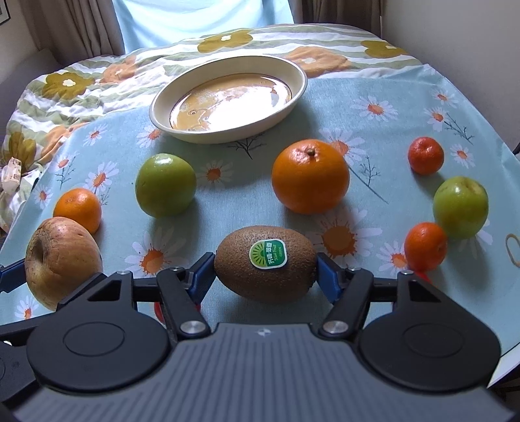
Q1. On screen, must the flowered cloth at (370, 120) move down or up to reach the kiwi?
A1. Down.

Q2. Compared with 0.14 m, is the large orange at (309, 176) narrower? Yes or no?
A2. Yes.

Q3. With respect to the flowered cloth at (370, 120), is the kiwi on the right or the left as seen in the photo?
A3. Left.

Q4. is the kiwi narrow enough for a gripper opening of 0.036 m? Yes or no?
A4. No.

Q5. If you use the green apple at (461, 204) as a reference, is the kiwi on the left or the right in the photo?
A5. Left.

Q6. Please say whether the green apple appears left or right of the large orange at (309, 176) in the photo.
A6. Right.

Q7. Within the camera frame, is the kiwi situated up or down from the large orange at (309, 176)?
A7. Down.

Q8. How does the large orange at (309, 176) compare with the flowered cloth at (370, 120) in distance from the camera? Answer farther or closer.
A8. Closer.

